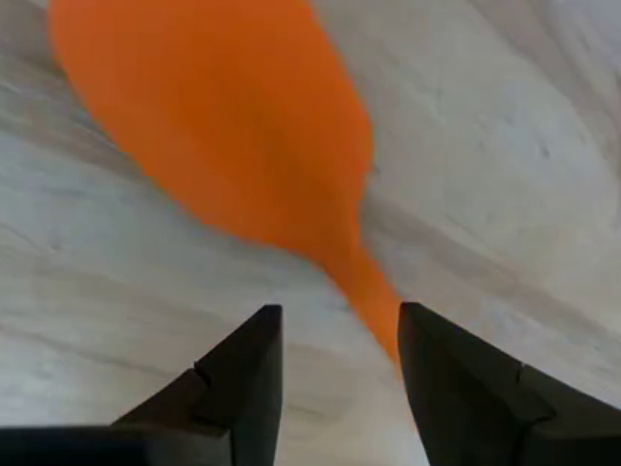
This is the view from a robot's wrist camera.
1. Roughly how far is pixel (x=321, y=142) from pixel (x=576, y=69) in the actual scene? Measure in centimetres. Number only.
5.2
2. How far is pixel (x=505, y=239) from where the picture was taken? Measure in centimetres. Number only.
12.2
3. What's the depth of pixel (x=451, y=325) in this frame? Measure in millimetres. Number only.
92
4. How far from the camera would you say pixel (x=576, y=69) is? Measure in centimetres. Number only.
9.5
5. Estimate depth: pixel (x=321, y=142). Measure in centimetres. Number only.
9.0
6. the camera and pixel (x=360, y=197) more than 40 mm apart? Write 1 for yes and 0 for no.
1
